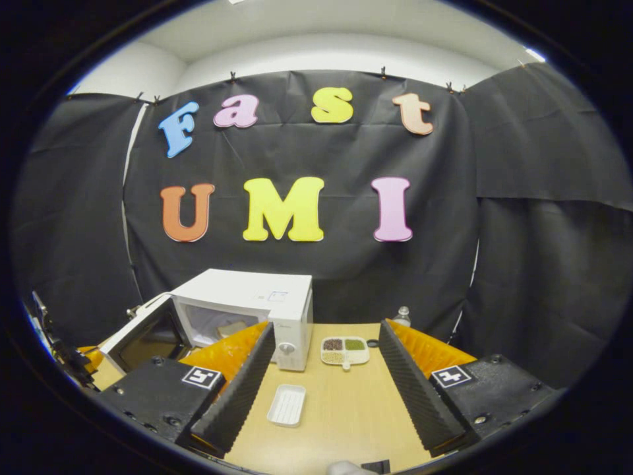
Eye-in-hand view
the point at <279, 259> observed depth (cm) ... 87.5
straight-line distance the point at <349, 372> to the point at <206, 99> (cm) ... 145.6
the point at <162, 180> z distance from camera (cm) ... 83.0
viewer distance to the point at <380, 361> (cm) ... 53.4
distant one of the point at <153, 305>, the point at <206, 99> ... point at <206, 99>
